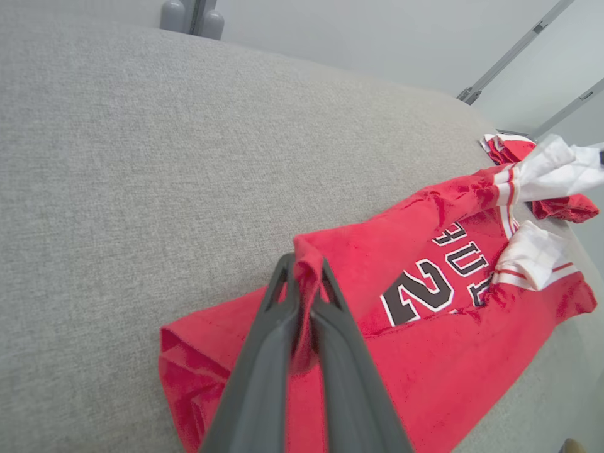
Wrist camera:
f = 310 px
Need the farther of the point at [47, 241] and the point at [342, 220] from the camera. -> point at [342, 220]
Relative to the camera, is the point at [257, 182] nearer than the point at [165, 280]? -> no
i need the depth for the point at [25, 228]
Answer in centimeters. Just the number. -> 14.4
